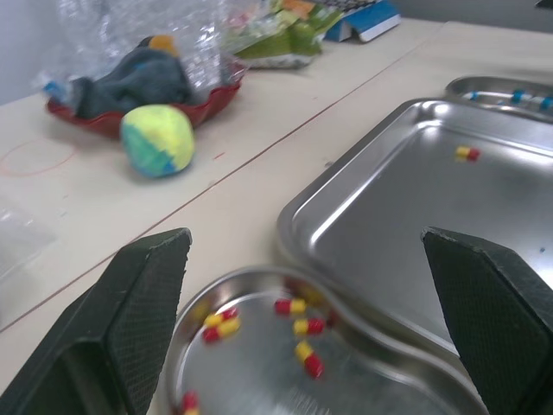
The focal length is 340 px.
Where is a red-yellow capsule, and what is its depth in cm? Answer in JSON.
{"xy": [314, 367], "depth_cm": 18.6}
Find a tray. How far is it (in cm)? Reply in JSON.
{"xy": [251, 373], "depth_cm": 18.7}
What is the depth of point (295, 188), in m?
0.31
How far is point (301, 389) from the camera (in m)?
0.18
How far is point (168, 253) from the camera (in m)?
0.08
